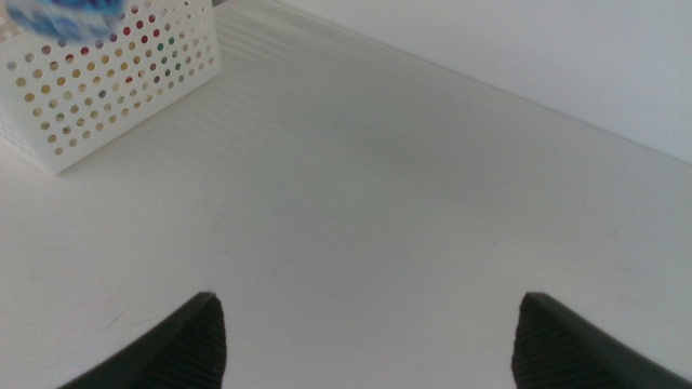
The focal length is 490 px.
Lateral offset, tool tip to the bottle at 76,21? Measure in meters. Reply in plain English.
Seen from the wrist camera, the bottle at 76,21 is offset from the fingertips by 0.242 m to the left.
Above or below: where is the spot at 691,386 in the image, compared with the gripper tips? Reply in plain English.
The spot at 691,386 appears below the gripper tips in the image.
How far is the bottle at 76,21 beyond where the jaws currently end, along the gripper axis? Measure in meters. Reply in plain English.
The remaining forward travel before the fingers are even with the bottle at 76,21 is 0.349 m.
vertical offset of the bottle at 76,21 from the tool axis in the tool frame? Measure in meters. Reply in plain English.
The gripper's vertical error to the bottle at 76,21, expressed in its own frame, is 0.064 m up.
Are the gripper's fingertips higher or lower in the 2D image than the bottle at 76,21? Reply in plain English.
In the 2D image, the gripper's fingertips appear lower than the bottle at 76,21.
